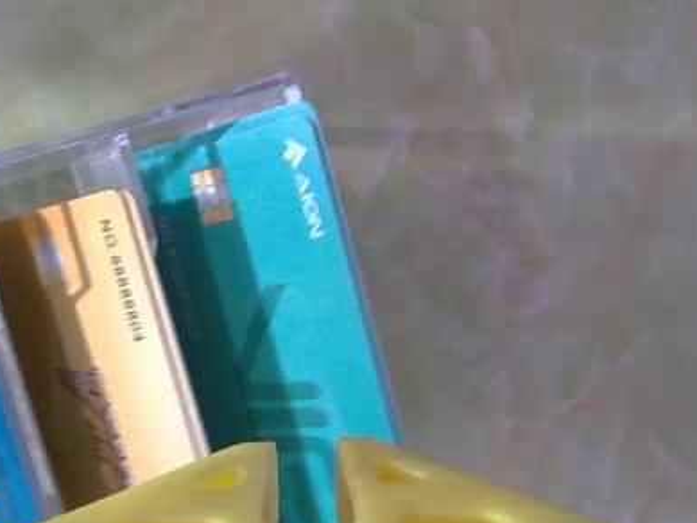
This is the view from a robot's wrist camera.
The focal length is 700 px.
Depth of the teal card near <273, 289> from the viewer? 13.4 cm.
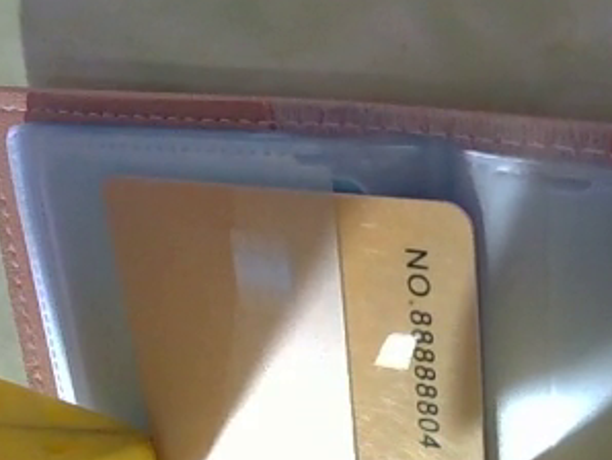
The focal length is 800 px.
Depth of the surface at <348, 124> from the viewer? 9.5 cm.
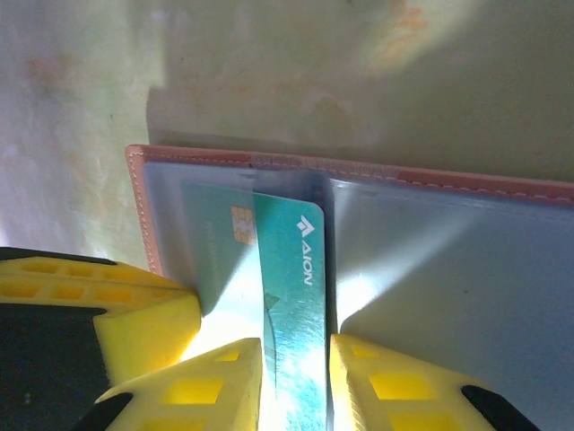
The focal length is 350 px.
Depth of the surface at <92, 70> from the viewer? 13.9 cm.
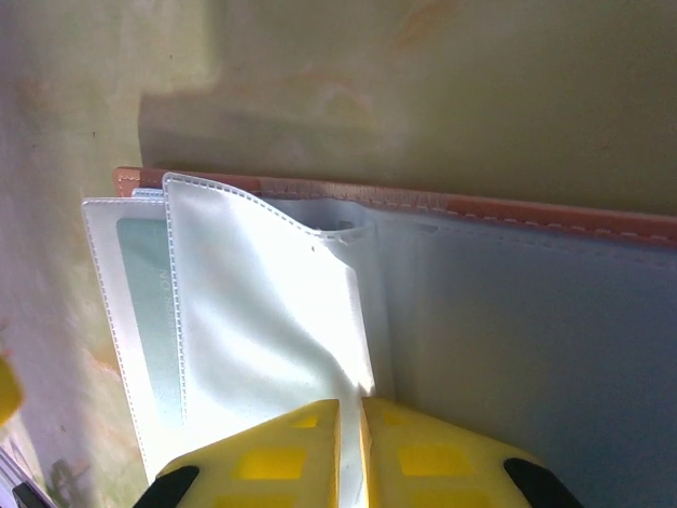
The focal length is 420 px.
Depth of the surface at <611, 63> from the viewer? 5.4 cm.
